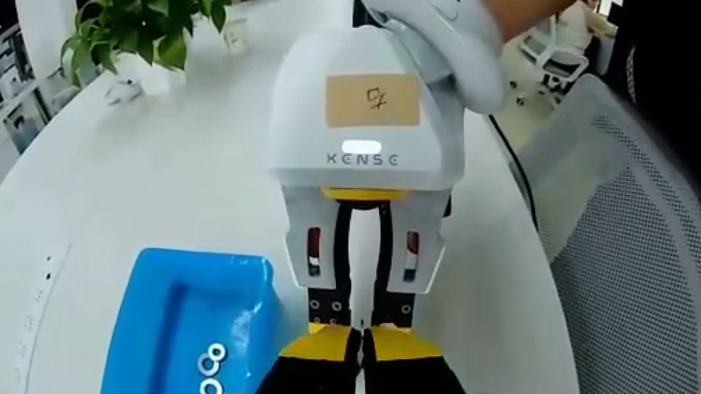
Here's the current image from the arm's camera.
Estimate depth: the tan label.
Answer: 8 centimeters
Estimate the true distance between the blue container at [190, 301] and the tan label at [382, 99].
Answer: 24 centimeters
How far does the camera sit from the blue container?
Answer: 22 centimeters
